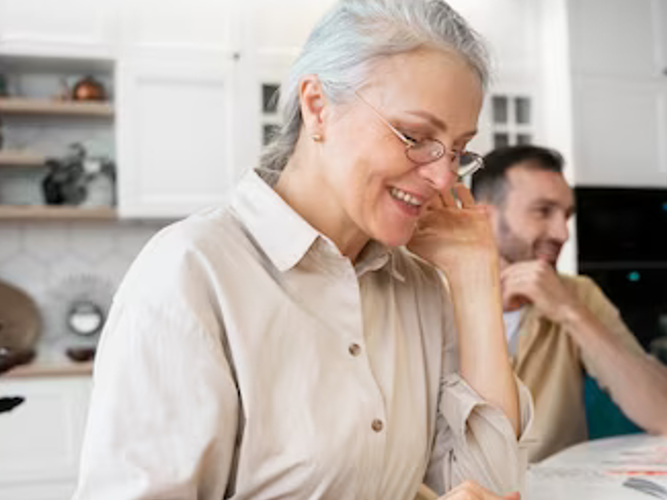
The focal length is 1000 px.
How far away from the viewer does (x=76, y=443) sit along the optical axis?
15.2 feet

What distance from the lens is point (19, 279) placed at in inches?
204

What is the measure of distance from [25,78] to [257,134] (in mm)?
1199

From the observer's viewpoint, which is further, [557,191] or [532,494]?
[557,191]

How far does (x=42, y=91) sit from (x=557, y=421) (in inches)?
150

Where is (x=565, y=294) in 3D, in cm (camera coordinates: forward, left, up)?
(216, -51, -10)

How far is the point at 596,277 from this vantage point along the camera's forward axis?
17.4 ft

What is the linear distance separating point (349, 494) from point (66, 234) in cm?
435

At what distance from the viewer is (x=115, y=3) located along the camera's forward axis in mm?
5058

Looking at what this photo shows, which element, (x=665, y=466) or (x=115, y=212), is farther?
(x=115, y=212)

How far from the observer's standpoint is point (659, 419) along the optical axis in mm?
2055

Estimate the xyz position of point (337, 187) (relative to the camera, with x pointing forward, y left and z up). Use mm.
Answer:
(1251, -6, 77)

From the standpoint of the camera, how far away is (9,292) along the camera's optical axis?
513cm

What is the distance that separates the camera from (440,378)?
1389 mm

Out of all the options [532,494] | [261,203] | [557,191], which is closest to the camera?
[261,203]

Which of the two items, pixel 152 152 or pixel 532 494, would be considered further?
pixel 152 152

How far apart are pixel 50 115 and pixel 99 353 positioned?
436 cm

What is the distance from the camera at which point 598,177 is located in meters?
5.53

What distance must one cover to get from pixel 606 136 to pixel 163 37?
243 cm

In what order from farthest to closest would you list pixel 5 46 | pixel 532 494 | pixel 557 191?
1. pixel 5 46
2. pixel 557 191
3. pixel 532 494

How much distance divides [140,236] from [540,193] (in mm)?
3295

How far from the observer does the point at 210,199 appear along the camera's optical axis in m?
5.10

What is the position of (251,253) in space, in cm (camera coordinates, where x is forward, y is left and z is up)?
(118, 9, 0)
